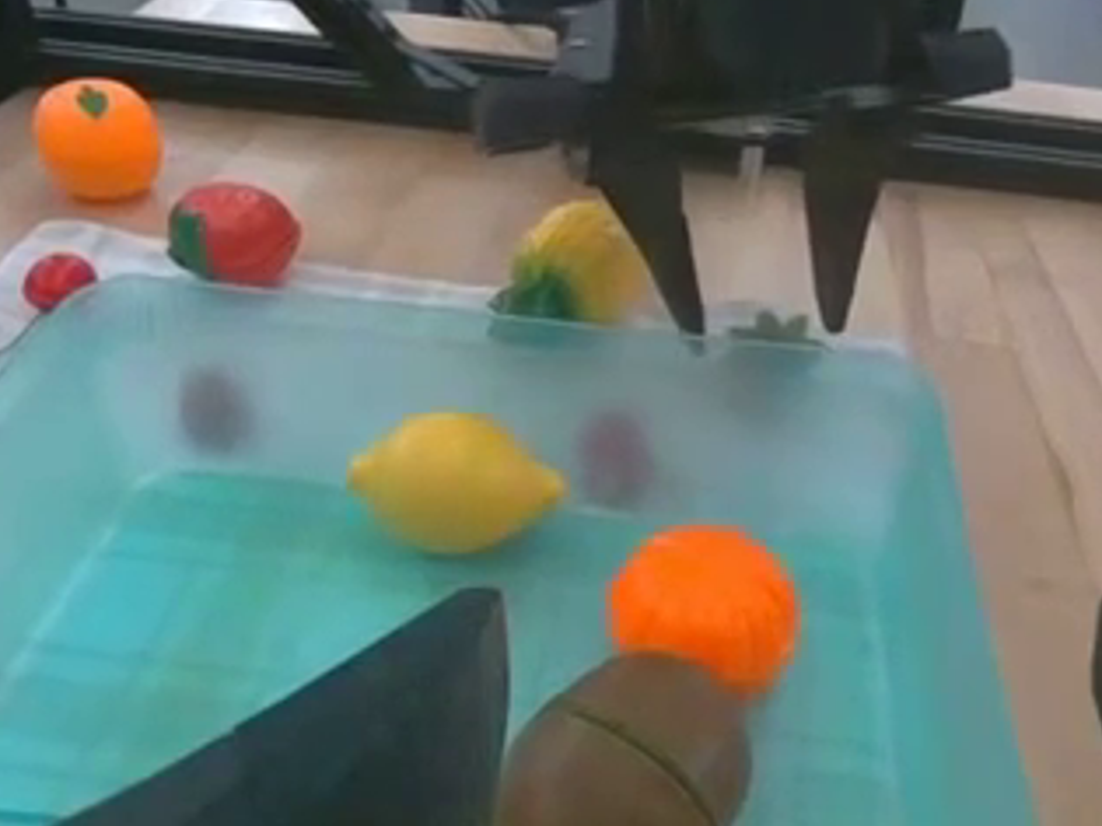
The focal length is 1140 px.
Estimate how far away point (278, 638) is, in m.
0.32
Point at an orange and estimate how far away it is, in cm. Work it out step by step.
Pixel: (96, 131)
Edges: (96, 78), (96, 201)
Size in the image = 201 - 78 = 123 px
Physical size ~ 5.3 cm
Depth = focal length * physical size / size in the image = 1140 * 5.3 / 123 = 49.1 cm
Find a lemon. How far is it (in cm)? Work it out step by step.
Pixel: (453, 484)
Edges: (390, 535), (509, 437)
Size in the image = sqrt((509 - 390)**2 + (535 - 437)**2) = 154 px
Physical size ~ 4.5 cm
Depth = focal length * physical size / size in the image = 1140 * 4.5 / 154 = 33.3 cm
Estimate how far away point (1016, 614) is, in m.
0.36
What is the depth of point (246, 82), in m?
0.61
